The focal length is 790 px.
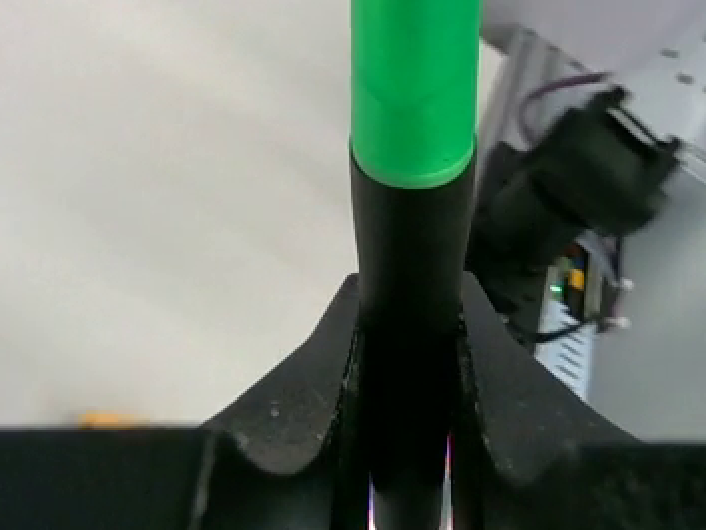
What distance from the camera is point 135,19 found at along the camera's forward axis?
0.532 meters

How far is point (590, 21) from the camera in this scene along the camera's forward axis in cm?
75.8

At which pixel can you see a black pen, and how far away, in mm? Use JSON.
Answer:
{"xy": [408, 229], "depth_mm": 99}

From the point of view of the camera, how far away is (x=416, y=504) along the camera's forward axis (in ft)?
0.447

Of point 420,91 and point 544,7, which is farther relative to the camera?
point 544,7

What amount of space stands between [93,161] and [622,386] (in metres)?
0.389

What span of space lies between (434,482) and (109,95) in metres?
0.413

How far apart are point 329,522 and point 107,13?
0.517 metres

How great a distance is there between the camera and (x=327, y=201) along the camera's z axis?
52.6cm

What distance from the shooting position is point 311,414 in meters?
0.089

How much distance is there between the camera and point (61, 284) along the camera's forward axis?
0.410 m

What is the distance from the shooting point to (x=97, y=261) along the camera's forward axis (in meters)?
0.425

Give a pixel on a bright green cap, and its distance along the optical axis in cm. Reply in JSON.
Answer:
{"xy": [418, 31], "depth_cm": 8.2}

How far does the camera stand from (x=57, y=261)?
0.415m

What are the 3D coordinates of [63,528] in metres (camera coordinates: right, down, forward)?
(-0.012, 0.011, 0.034)

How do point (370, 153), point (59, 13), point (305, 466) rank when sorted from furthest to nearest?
point (59, 13), point (370, 153), point (305, 466)

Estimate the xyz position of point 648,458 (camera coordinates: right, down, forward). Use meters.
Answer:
(0.013, 0.008, 0.034)

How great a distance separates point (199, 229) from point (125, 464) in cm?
43.8

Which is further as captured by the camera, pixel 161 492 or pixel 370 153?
pixel 370 153
